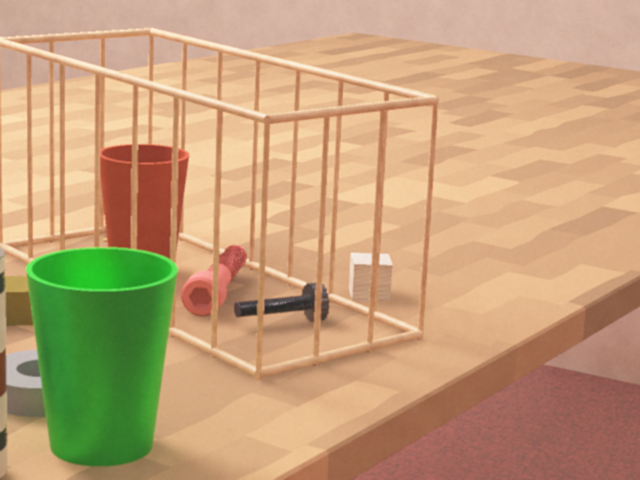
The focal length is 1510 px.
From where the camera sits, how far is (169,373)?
100.4 cm

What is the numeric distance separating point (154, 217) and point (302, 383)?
24.2 centimetres

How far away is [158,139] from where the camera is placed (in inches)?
67.50

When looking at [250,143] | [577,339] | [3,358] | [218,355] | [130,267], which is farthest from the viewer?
[250,143]

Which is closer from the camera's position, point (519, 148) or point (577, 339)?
point (577, 339)

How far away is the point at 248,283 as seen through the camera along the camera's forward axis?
1204 millimetres

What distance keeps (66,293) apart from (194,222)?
1.835 ft

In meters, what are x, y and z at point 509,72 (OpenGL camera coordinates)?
(0.288, 0.255, -2.291)

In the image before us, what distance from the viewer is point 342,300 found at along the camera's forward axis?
115.2cm

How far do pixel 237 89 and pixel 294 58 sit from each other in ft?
0.992

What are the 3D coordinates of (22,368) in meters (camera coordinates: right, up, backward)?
(-0.190, -0.082, -0.959)

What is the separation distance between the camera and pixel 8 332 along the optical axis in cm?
106.8

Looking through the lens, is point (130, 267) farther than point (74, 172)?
No

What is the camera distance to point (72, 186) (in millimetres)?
1485

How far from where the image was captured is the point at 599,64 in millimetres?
3299

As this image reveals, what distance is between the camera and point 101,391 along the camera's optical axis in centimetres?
83.9

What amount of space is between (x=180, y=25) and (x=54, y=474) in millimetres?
3032
